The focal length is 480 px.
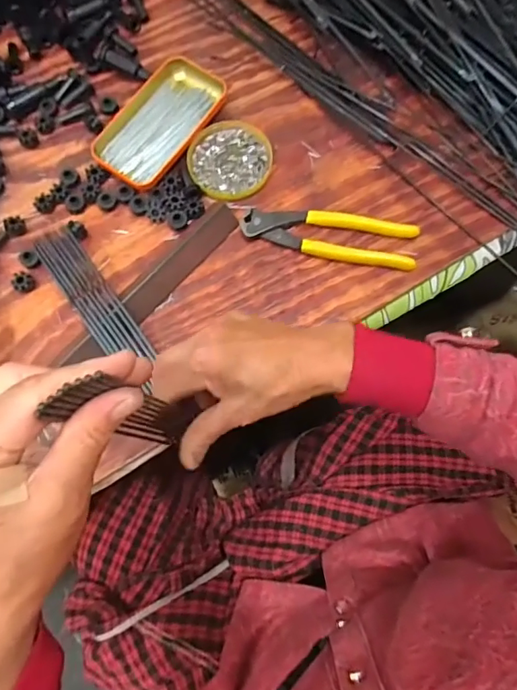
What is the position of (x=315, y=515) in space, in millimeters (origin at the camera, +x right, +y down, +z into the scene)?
(62, 186, 525)

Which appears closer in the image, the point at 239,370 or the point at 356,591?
the point at 239,370

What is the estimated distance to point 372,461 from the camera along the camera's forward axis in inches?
21.15

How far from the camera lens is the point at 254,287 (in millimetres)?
456

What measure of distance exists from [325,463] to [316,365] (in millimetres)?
264

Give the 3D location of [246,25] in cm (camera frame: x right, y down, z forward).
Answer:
(-1.4, -35.5, 53.7)

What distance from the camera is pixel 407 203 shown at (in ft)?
1.555

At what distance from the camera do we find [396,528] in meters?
0.501

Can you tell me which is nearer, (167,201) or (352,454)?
(167,201)

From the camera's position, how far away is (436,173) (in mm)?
484

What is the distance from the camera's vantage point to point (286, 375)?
12.98 inches

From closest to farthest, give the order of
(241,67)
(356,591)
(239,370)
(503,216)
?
(239,370) < (356,591) < (503,216) < (241,67)

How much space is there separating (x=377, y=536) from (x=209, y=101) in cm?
48.9

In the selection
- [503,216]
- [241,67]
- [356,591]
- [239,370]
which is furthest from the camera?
[241,67]

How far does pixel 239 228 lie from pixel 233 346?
0.180 m

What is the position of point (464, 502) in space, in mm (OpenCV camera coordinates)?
(226, 172, 529)

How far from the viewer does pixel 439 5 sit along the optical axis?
0.476 meters

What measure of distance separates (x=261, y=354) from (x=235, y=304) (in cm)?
13.1

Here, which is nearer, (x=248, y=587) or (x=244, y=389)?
(x=244, y=389)

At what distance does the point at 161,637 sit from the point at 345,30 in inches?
25.93

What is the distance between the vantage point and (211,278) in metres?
0.463

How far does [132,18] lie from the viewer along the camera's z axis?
0.546 meters

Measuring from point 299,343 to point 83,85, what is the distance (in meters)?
0.397
